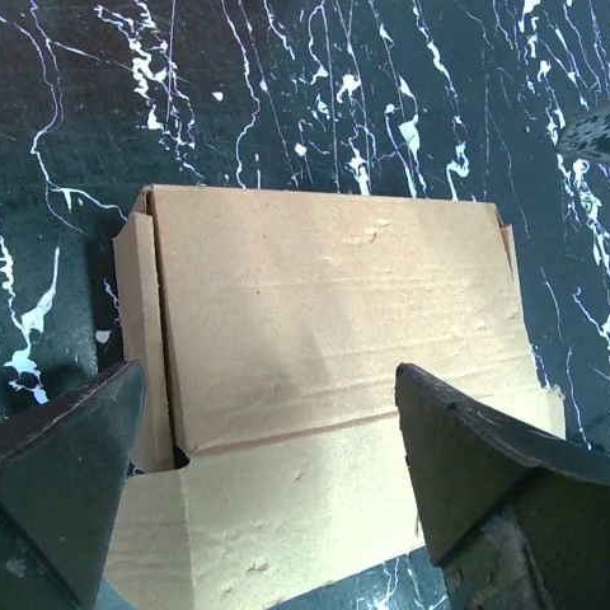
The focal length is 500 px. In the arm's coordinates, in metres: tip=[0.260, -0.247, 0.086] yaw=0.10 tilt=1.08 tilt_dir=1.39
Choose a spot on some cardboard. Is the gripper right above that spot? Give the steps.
Cardboard: pixel (289, 301)
Where the gripper would land: (245, 374)
Offset right in the picture ~ 0.018 m
Offset up in the picture ~ 0.026 m
Picture right, in the arm's axes = (cos(yaw), sin(yaw)) = (cos(0.10), sin(0.10)) = (0.995, 0.100)
Picture up, in the arm's axes = (-sin(yaw), cos(yaw)) = (-0.100, 0.995)
Move = offset right * picture right + offset up * picture up = 0.018 * (0.995, 0.100) + 0.026 * (-0.100, 0.995) = (0.015, 0.028) m
Target = tip + move = (0.260, -0.247) + (0.015, 0.028) = (0.275, -0.219) m
Distance to move = sqrt(0.015**2 + 0.028**2) = 0.032 m
Lined up (within 0.02 m)? 0.032 >= 0.02, so no
